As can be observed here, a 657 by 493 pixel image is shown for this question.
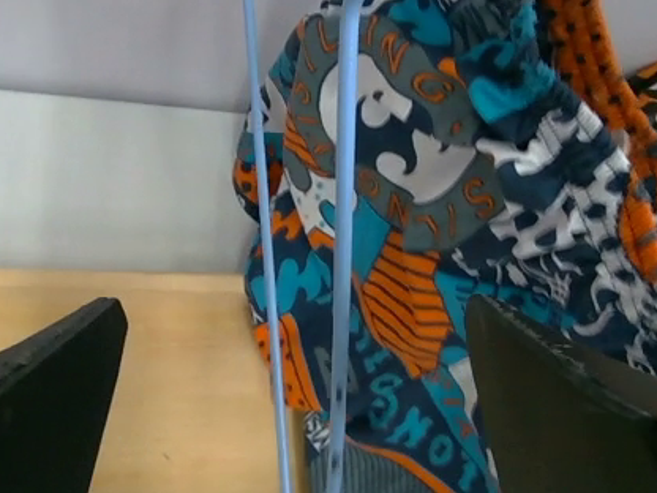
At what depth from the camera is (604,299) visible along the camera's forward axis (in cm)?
24.3

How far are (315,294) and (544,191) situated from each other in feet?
0.889

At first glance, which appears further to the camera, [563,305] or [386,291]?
[386,291]

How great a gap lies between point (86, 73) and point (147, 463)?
0.370m

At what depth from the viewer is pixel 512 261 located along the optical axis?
0.286 metres

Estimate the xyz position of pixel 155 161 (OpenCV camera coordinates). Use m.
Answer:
(-0.172, -0.084, 0.617)

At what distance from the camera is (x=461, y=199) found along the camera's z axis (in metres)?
0.298

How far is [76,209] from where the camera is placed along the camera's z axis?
1.899 ft

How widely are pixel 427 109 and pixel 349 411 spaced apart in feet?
0.843

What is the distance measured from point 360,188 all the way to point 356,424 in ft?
0.620

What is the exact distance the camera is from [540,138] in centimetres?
24.7

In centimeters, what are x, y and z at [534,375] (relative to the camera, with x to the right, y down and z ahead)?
(3.7, 2.3, 11.1)

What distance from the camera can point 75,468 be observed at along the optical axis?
0.382 ft

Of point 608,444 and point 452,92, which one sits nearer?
point 608,444

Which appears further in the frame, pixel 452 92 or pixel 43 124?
pixel 43 124

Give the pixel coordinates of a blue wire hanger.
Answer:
(341, 218)

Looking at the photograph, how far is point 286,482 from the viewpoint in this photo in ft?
1.620

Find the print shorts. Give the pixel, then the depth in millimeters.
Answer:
(485, 204), 283 millimeters

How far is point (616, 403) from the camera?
0.086 metres
